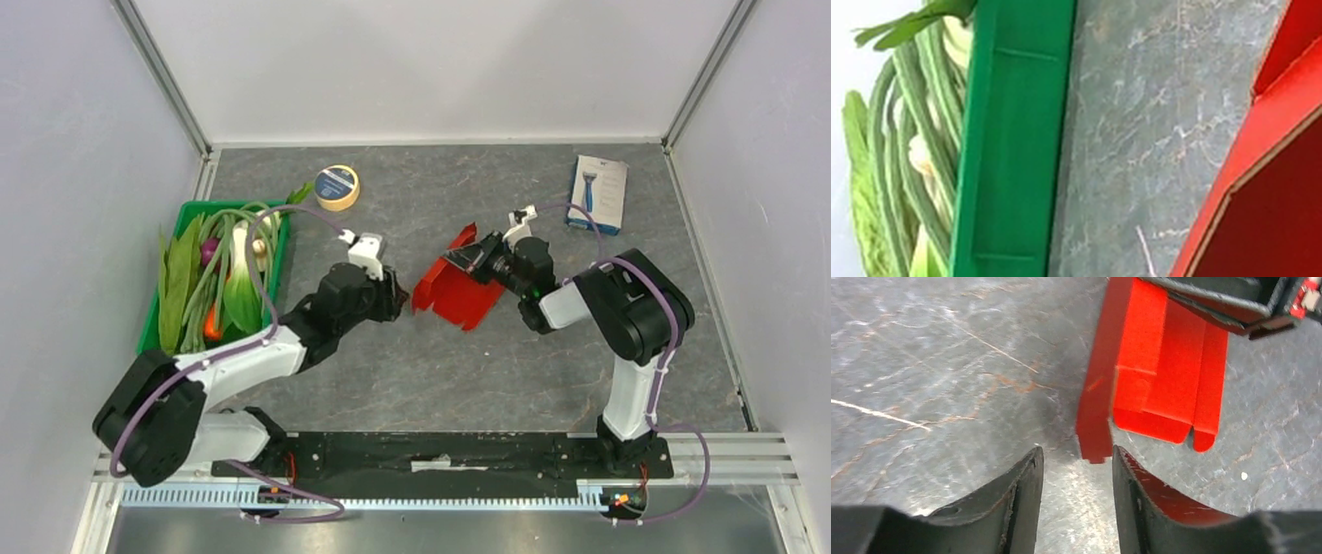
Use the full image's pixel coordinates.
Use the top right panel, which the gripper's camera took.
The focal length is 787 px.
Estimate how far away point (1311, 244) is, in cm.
14.1
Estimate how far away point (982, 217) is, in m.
0.47
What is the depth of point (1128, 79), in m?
0.39
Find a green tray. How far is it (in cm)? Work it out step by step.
Location: (1006, 201)
Opposite edges: (958, 209), (1052, 218)
Apparent span = √((1052 − 958)² + (218 − 209)²) = 94 px
True span ≈ 6.0 cm
Distance = focal length × true span / apparent span = 787 × 6.0 / 94 = 50.2 cm
